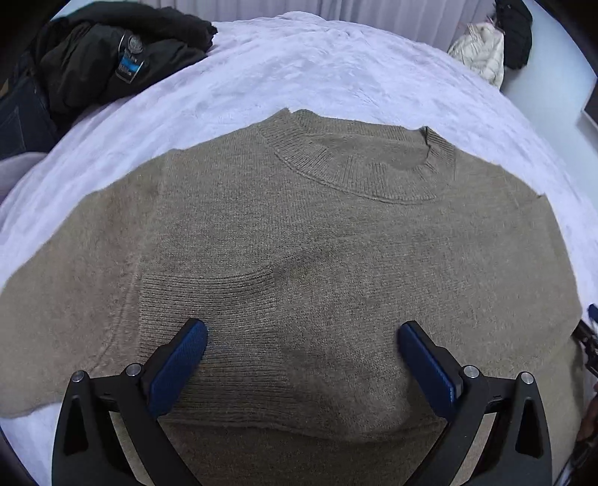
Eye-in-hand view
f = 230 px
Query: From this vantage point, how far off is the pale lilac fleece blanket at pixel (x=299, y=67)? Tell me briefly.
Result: Estimated at 230 mm.
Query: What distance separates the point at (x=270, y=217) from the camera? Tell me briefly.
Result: It's 123 mm away.
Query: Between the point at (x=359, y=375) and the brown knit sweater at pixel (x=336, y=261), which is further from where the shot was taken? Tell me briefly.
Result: The brown knit sweater at pixel (x=336, y=261) is deeper.
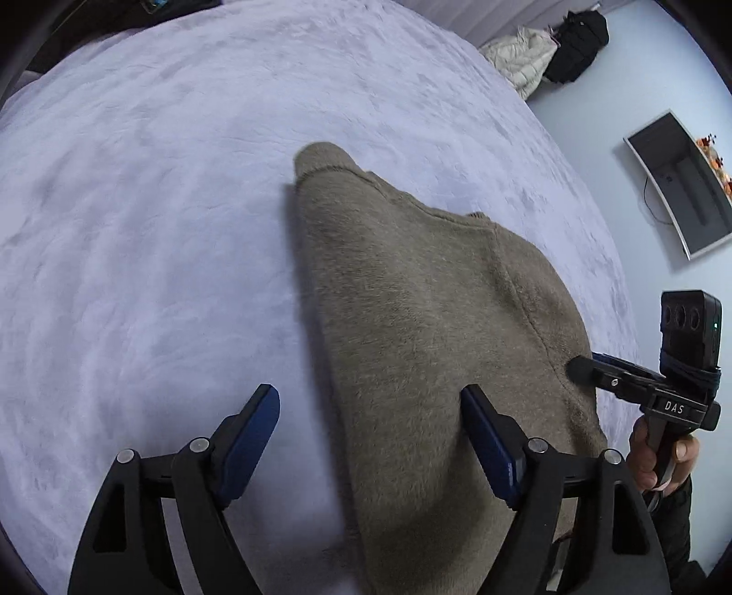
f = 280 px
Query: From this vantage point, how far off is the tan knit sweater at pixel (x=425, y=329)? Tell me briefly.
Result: Estimated at 122 mm.
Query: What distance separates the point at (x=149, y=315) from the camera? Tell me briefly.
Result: It's 110 mm away.
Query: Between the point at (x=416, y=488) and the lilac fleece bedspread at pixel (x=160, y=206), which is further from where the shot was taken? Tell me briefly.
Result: The lilac fleece bedspread at pixel (x=160, y=206) is deeper.
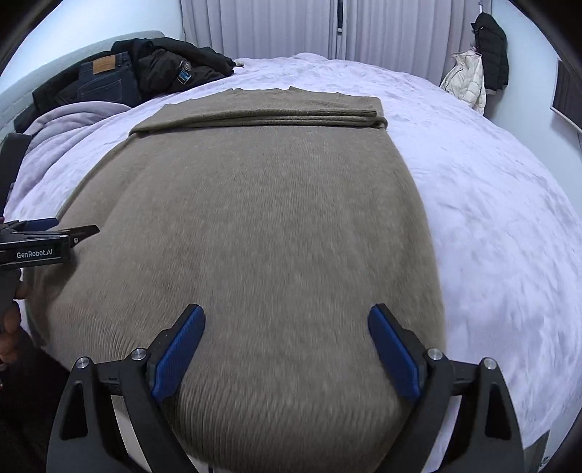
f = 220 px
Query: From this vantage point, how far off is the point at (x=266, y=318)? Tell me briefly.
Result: Estimated at 97 mm.
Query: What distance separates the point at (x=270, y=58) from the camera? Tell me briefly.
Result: It's 1368 mm away.
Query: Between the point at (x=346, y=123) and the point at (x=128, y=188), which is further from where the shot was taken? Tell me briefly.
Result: The point at (x=346, y=123) is deeper.
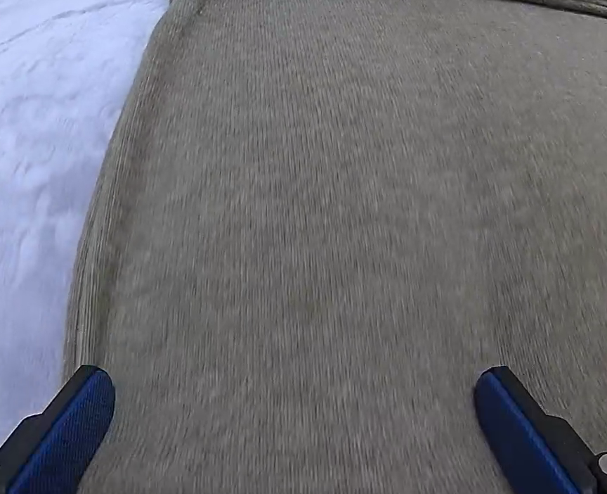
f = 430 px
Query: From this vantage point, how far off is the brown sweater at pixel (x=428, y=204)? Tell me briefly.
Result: Estimated at 125 mm.
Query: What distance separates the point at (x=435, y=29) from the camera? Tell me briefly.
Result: It's 183 mm away.
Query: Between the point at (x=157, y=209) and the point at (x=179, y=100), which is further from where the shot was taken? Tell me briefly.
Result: The point at (x=179, y=100) is deeper.
